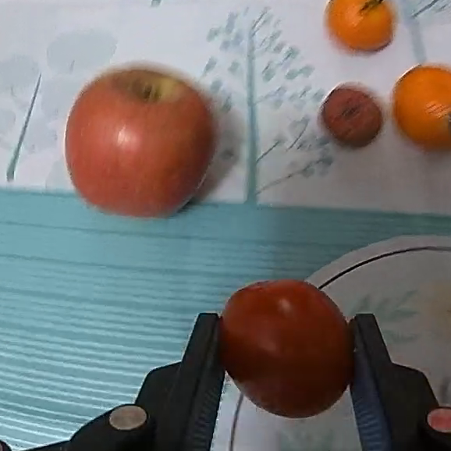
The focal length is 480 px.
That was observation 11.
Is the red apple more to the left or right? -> Left
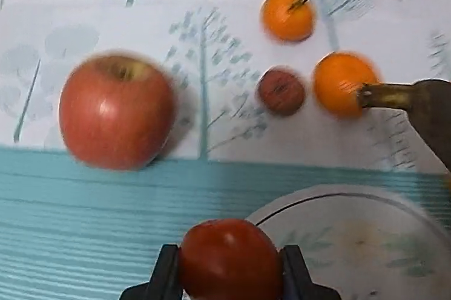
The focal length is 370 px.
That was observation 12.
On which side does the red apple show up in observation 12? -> Left
